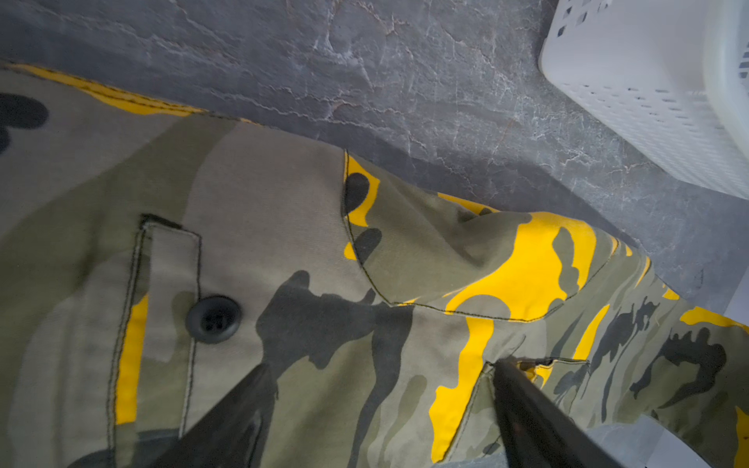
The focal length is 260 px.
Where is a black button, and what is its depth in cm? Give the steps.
Location: (214, 316)
Edges: (197, 302), (230, 336)
Apparent span = √((230 − 197)² + (336 − 302)²) = 47 px
Physical span ≈ 1.9 cm
Depth = focal length × physical span ÷ apparent span = 260 × 1.9 ÷ 47 = 10.5 cm
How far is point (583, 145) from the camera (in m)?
0.238
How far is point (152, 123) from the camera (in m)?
0.093
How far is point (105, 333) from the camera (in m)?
0.103
